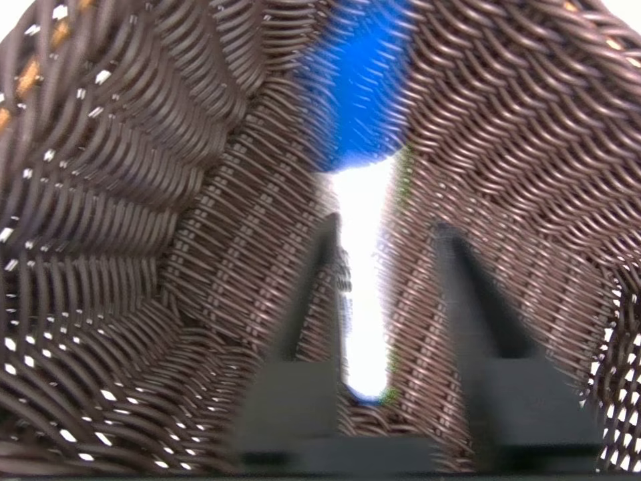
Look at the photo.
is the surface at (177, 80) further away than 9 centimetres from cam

yes

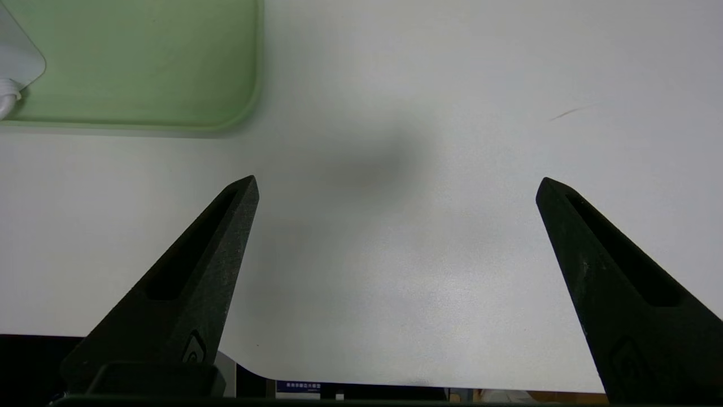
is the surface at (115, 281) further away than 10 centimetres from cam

yes

